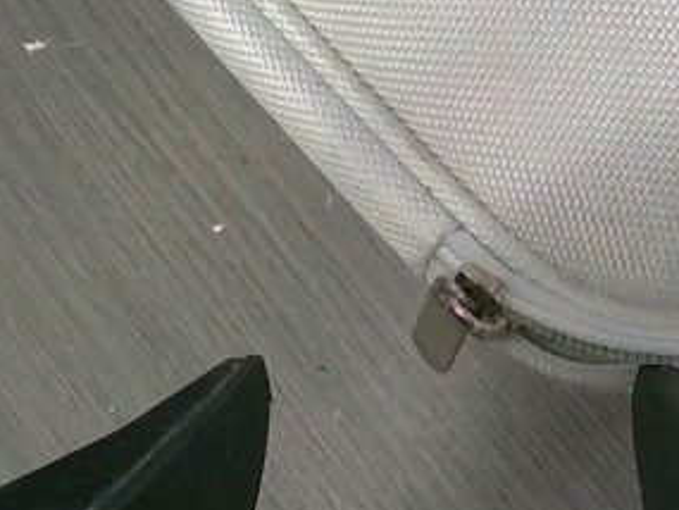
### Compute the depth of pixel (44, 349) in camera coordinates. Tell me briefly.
Judging by eye, pixel (44, 349) is 28.4 centimetres from the camera.

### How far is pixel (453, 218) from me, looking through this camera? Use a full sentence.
The distance between the camera and pixel (453, 218) comes out to 15.2 centimetres.

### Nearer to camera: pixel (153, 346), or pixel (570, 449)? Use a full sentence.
Of pixel (153, 346) and pixel (570, 449), the lower depth value goes to pixel (570, 449).

